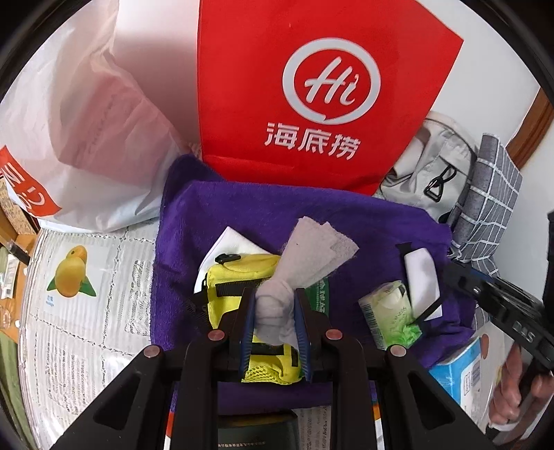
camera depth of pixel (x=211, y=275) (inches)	6
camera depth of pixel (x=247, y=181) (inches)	9
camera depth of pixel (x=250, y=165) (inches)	9
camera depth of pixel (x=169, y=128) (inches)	7
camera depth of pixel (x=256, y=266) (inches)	6
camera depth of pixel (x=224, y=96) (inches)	6
